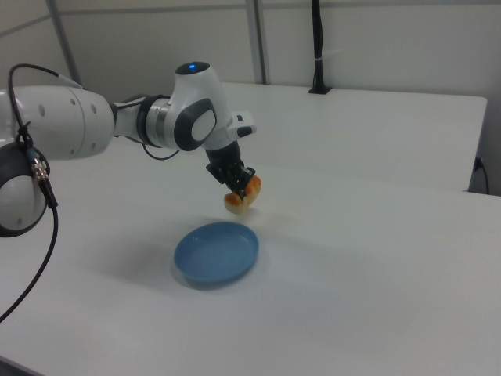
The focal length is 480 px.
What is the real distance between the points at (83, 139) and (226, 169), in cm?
44.0
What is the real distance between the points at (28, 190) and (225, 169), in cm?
56.4
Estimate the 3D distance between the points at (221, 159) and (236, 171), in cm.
5.8
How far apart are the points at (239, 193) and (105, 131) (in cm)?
47.2
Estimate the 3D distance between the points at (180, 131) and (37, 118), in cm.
29.3
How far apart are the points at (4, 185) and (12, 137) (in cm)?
8.9
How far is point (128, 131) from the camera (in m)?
0.933
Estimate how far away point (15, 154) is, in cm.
58.3
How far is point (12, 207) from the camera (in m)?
0.563
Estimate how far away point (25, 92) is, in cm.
64.3
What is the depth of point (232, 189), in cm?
114.3
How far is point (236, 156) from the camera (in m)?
1.053
